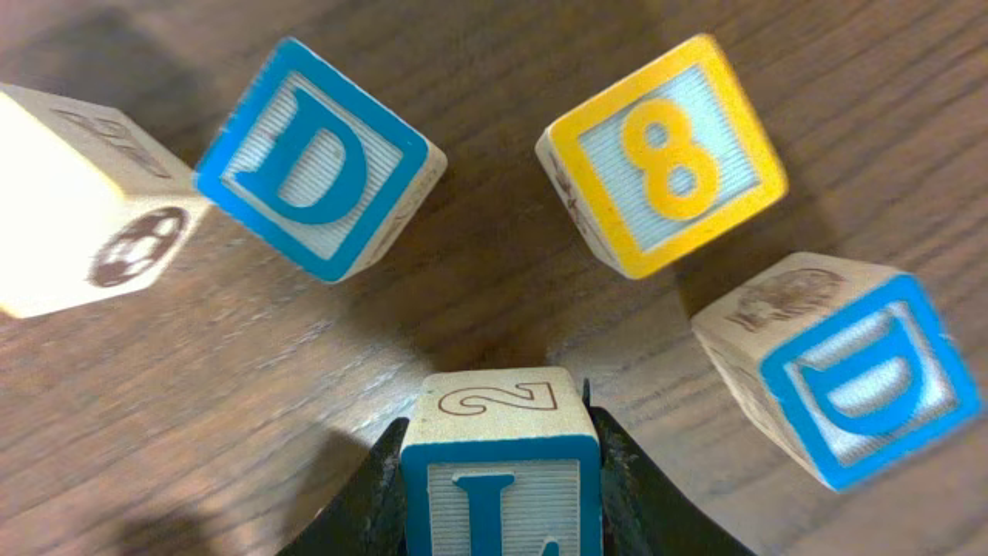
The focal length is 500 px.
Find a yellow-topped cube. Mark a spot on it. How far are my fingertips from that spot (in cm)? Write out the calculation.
Where the fingertips would meet: at (488, 460), depth ≈ 9.5 cm
Yellow-topped cube: at (656, 155), depth ≈ 8.1 cm
Forward = object depth - fingertip depth = 8.1 - 9.5 = -1.4 cm
Right of the fingertips ≈ 2.7 cm
Down from the fingertips ≈ -5.4 cm
Distance = sqrt(forward^2 + right^2 + down^2) = sqrt((-1.4)^2 + 2.7^2 + (-5.4)^2) = 6.2 cm
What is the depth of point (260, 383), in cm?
12.1
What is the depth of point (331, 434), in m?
0.12
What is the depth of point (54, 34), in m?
0.11
